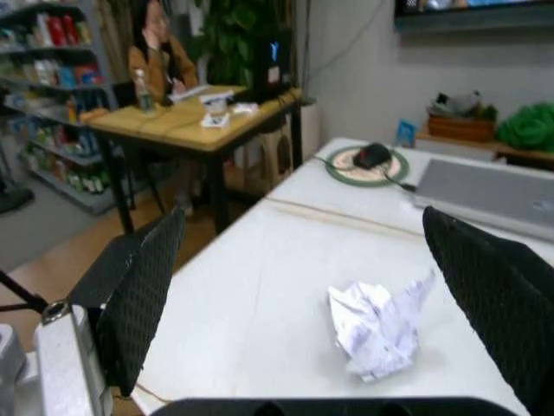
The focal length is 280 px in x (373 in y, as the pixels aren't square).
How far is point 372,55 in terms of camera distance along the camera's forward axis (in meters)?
2.26

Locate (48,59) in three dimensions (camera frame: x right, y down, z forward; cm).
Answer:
(-197.2, -97.7, 241.5)

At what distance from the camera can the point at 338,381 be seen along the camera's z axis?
0.35m

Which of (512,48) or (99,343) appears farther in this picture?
(512,48)

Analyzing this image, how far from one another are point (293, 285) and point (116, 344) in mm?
410

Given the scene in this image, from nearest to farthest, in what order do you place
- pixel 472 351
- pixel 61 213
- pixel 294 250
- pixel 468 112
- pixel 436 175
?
pixel 472 351 → pixel 294 250 → pixel 436 175 → pixel 468 112 → pixel 61 213

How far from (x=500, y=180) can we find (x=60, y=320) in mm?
761

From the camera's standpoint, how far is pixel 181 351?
0.40 m

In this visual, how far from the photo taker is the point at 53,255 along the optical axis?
6.738 feet

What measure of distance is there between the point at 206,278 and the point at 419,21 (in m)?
2.09

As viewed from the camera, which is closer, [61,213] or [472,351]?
[472,351]

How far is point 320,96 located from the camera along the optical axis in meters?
2.62

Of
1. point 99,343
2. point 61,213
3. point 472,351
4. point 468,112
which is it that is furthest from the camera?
point 61,213

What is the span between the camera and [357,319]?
40.5cm

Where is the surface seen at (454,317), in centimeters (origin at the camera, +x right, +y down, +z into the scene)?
(25.3, 11.4, 39.3)

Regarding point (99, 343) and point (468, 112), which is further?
point (468, 112)

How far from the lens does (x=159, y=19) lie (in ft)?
5.65

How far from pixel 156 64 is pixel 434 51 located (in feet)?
6.29

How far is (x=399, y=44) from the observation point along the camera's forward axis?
6.983 feet

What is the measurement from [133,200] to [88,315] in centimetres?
269.3

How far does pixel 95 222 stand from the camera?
2.35m

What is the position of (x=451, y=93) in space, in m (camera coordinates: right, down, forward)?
(1.291, -0.636, 2.034)

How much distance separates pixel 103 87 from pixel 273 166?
148.3 cm
